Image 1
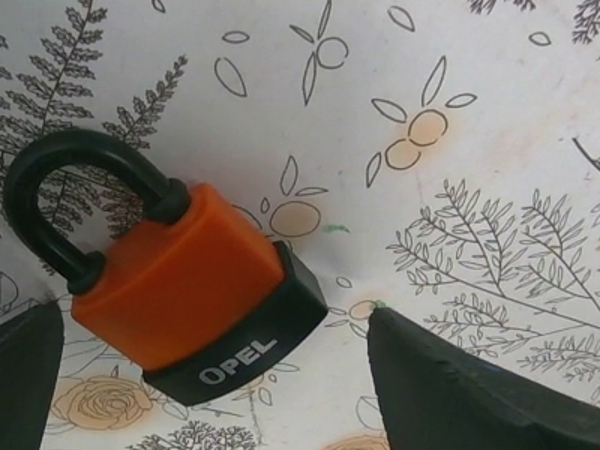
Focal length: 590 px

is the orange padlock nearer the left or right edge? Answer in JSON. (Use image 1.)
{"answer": "left"}

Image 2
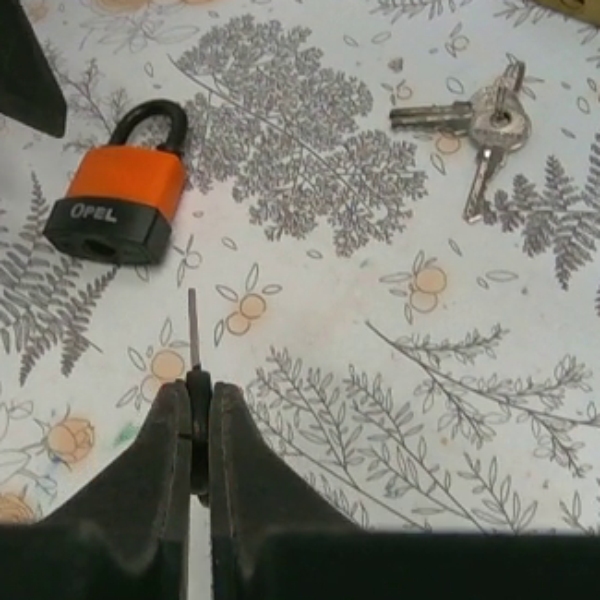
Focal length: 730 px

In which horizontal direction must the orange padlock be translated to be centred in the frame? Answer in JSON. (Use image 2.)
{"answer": "right"}

